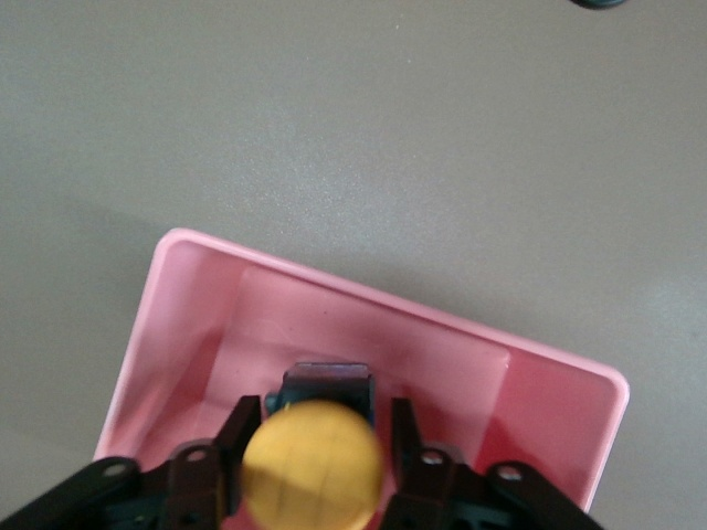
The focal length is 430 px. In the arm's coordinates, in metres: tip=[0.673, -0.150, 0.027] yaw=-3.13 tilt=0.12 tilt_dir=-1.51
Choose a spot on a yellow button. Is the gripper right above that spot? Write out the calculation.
Yellow button: at (314, 464)
Spot straight below the gripper: (328, 422)
Gap right in the picture: about -0.001 m
Gap up in the picture: about 0.005 m (measured in the arm's xy plane; from this camera angle, the point appears below the landing spot)
Picture right, in the arm's axes = (cos(yaw), sin(yaw)) = (cos(-3.13), sin(-3.13)) = (-1.000, -0.012)
Picture up, in the arm's axes = (-sin(yaw), cos(yaw)) = (0.012, -1.000)
Move = gap right * picture right + gap up * picture up = -0.001 * (-1.000, -0.012) + 0.005 * (0.012, -1.000) = (0.001, -0.005) m
New position = tip + move = (0.673, -0.150) + (0.001, -0.005) = (0.674, -0.155) m
Length of the move = sqrt(0.001^2 + (-0.005)^2) = 0.005 m
Lined up (within 0.02 m)? 0.005 < 0.02, so yes
